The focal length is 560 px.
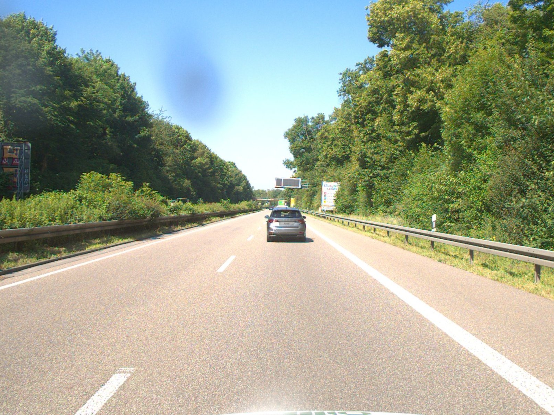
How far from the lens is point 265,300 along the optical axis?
30.6 ft

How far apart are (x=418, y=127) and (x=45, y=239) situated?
3430 centimetres

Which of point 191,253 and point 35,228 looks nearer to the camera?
point 35,228

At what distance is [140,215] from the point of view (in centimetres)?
2534

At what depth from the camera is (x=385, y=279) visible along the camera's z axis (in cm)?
1208

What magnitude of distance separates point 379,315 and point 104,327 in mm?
3760

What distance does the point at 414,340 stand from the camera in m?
6.53

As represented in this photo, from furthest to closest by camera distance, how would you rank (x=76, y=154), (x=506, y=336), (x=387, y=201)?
(x=76, y=154), (x=387, y=201), (x=506, y=336)

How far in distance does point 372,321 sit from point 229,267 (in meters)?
7.18

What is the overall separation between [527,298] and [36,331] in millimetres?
7755

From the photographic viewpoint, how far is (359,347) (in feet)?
20.1

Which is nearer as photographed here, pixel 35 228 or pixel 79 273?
pixel 79 273

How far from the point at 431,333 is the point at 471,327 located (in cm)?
66

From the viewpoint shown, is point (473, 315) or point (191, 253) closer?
point (473, 315)

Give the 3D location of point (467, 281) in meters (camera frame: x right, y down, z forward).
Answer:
(4.11, 1.51, 11.89)

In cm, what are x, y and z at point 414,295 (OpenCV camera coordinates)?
(246, 150, 993)

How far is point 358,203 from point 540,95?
1474 inches

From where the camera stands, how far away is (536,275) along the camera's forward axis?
504 inches

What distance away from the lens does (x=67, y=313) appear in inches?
315

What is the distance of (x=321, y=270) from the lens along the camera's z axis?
13.7 m

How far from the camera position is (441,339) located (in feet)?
21.7

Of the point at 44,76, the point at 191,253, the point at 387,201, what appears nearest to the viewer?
the point at 191,253

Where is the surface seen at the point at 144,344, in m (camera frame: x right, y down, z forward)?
(-1.46, 1.45, 6.27)
